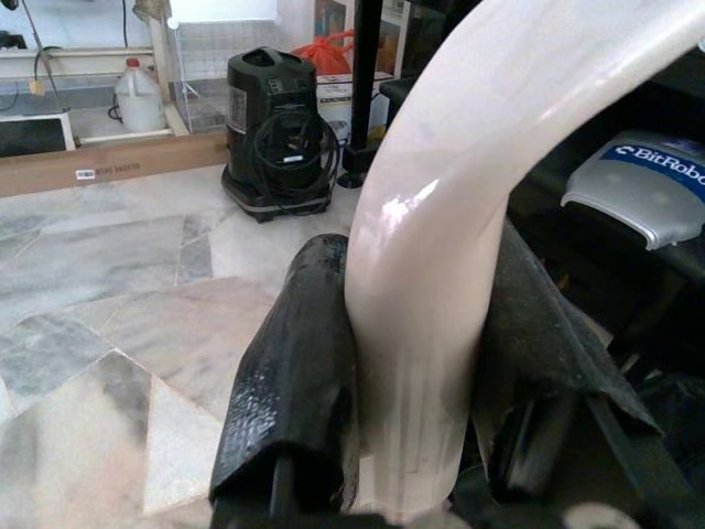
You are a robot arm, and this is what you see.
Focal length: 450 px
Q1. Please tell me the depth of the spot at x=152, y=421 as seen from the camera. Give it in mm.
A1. About 788 mm

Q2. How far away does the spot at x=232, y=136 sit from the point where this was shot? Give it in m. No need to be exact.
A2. About 1.22 m

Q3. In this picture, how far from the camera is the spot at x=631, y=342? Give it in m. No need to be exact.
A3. About 0.73 m

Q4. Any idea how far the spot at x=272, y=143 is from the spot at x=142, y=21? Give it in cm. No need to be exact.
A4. About 83 cm

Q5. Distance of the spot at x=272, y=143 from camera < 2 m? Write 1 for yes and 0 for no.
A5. 1

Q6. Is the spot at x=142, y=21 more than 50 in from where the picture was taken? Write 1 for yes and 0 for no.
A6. 1

